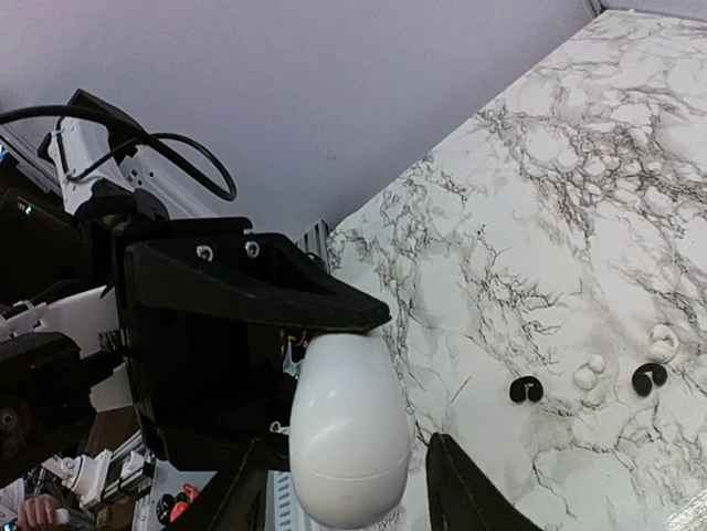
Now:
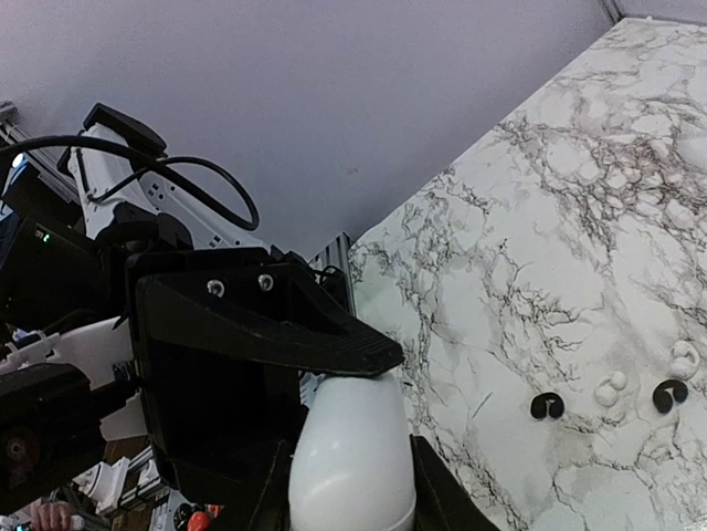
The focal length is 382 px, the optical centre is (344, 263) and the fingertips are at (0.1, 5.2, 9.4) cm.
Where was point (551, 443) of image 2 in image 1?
[531, 426]
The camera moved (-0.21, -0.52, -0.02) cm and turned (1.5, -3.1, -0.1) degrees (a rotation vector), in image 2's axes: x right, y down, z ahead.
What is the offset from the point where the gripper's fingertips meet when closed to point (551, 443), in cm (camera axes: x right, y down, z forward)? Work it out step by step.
In image 1: (531, 426)
Lens distortion: too large to triangulate
Depth ~ 23.4 cm
Right of the camera ~ 15.5 cm
Down from the camera ~ 13.4 cm
Offset = (right, down, depth) - fingertips = (15.5, 13.4, 23.4) - (0.1, 5.2, 9.4) = (15.4, 8.2, 14.0) cm
Between the fingers? no
